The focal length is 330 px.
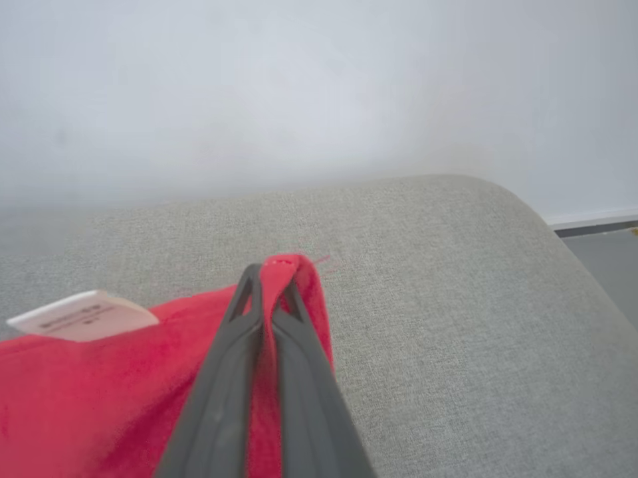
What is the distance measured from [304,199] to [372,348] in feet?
0.525

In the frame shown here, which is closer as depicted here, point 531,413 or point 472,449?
point 472,449

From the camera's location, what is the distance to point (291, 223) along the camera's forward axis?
0.287 m

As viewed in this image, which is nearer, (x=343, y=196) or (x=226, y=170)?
(x=343, y=196)

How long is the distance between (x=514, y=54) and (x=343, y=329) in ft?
1.346

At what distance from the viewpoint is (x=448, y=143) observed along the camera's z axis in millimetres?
498

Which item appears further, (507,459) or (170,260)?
(170,260)

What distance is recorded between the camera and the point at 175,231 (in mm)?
269

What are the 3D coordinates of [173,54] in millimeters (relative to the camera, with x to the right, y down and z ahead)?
(-149, -191, 330)

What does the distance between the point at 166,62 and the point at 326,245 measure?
260 millimetres

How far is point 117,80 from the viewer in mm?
331

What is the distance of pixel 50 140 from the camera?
0.351 m

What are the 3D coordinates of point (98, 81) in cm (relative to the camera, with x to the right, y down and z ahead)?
(-23.3, -16.9, 32.6)

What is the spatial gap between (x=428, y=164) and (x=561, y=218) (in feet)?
1.234

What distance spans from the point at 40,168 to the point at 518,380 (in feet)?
1.741

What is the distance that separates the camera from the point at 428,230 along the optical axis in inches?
11.86

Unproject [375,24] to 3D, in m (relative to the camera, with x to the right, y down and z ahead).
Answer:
(0.058, -0.225, 0.364)

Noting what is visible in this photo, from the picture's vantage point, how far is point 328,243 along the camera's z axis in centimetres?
27.4

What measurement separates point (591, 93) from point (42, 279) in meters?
0.677

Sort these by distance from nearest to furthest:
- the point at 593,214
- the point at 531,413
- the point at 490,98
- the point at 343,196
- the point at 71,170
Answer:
the point at 531,413 → the point at 343,196 → the point at 71,170 → the point at 490,98 → the point at 593,214

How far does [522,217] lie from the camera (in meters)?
0.342

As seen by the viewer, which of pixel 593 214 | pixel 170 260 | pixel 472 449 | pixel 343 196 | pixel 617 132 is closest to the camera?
pixel 472 449

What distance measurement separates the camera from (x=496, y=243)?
0.303 m
